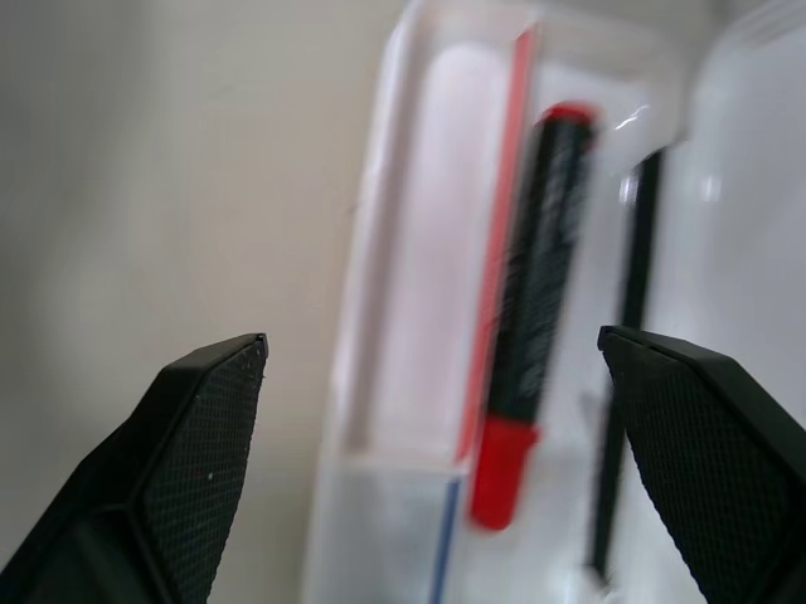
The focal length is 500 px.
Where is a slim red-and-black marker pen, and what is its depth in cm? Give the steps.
Pixel: (547, 223)
Endpoints: (486, 526), (571, 102)
Apparent size = √((571 − 486)² + (526 − 102)²) = 432 px
Physical size ≈ 13.4 cm
Distance = focal length × physical size / apparent size = 500 × 13.4 / 432 = 15.5 cm
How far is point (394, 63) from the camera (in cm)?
15.1
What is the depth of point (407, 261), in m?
0.154
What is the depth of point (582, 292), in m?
0.161
